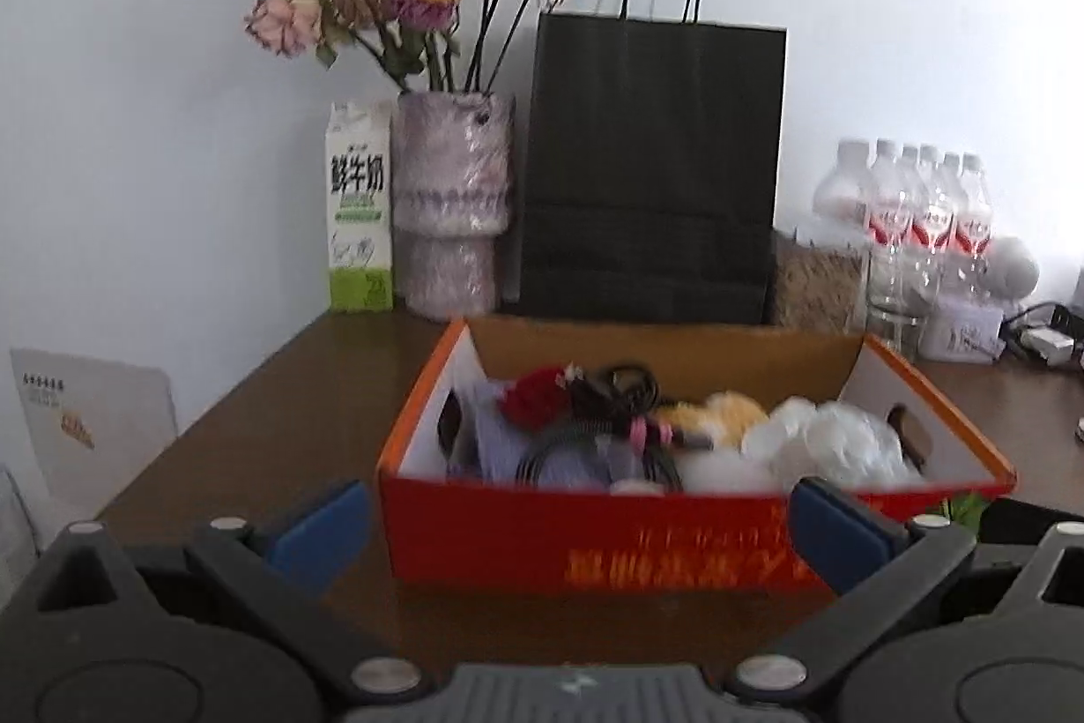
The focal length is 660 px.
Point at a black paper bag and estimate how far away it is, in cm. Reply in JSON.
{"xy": [653, 130], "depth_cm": 64.4}
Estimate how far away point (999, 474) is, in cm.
30.3
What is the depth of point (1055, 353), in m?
0.65
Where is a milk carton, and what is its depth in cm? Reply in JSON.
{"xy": [359, 130], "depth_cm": 66.8}
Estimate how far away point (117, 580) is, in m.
0.07
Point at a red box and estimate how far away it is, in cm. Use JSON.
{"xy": [456, 532], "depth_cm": 29.5}
